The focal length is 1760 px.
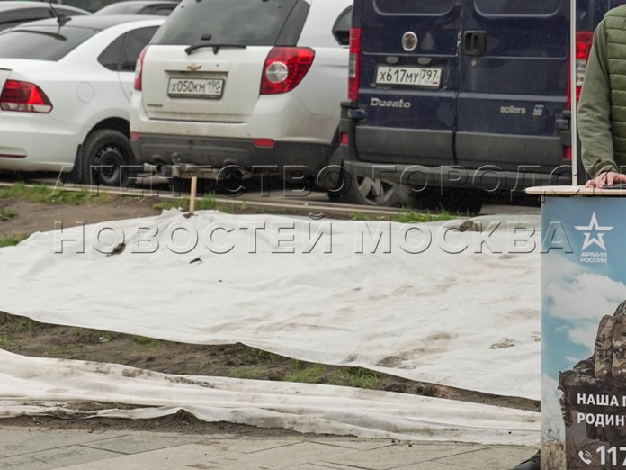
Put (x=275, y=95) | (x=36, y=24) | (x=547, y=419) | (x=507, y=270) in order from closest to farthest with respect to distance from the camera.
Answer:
(x=547, y=419) < (x=507, y=270) < (x=275, y=95) < (x=36, y=24)

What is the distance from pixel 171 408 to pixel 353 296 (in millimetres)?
1927

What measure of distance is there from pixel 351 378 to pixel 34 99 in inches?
264

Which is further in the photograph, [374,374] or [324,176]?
[324,176]

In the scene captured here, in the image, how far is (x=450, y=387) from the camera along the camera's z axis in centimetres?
788

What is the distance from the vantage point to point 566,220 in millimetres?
6005

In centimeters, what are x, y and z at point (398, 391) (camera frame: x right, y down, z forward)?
(38, 70, 793)

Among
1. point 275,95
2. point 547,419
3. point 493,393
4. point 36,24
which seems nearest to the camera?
point 547,419

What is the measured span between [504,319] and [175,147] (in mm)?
5202

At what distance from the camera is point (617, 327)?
5.92 metres

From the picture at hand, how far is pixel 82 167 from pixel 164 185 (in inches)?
40.4

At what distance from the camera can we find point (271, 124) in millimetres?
12908

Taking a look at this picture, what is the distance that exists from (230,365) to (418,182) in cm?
339

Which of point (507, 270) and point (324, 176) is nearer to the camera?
point (507, 270)

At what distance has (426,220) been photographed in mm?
11089

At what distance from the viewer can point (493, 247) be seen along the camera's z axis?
989cm

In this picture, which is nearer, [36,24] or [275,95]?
[275,95]

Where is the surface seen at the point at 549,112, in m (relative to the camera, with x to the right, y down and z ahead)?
(1.45, -0.75, 10.88)

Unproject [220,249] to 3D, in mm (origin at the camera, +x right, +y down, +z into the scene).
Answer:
(-542, 87, 10318)

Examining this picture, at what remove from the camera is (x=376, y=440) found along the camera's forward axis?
7150 mm

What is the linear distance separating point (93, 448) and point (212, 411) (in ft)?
2.05

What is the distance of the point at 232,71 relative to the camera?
12984mm

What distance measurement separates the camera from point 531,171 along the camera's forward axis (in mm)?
11069
